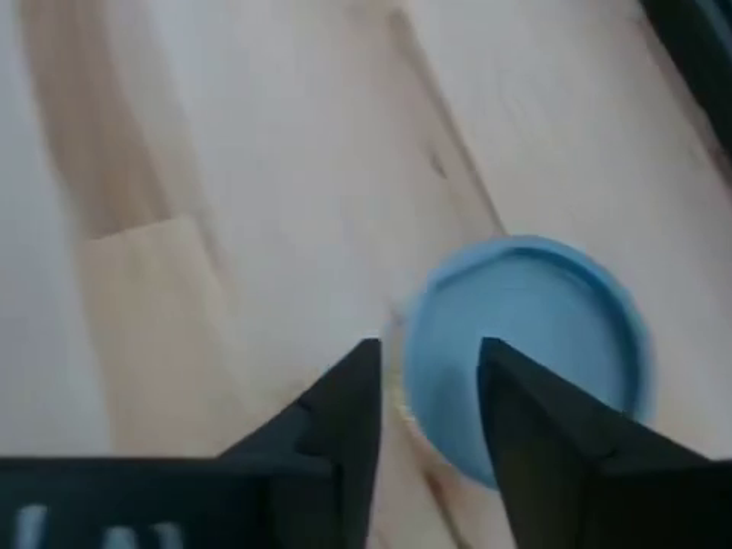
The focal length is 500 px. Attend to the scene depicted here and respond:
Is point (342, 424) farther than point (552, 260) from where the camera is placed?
No

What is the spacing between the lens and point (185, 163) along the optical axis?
0.158 meters

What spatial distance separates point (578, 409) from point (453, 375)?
0.067 meters

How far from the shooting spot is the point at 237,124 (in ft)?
0.536

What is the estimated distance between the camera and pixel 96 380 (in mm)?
137

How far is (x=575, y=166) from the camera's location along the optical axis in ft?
0.529

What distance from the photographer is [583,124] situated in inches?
6.53

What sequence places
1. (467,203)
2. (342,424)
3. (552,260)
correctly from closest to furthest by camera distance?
(342,424) < (552,260) < (467,203)

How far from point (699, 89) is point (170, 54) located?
7.25 inches

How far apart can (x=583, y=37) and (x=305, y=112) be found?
0.104 meters

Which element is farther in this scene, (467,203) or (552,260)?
(467,203)

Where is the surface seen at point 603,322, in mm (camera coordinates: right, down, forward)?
(67, 13, 137)

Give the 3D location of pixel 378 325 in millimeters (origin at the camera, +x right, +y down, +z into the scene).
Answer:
(4, 15, 144)

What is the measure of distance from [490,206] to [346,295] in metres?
0.053

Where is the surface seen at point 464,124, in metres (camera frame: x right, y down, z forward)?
(0.033, -0.050, 0.166)

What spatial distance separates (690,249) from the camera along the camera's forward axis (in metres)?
0.156

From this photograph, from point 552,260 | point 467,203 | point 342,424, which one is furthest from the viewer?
point 467,203

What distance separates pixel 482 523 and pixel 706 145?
145 mm

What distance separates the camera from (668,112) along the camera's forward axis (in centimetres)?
16.9

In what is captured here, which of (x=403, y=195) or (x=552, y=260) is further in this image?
(x=403, y=195)

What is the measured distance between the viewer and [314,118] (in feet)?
0.544

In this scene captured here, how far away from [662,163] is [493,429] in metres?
0.124

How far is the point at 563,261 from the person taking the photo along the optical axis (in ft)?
0.439
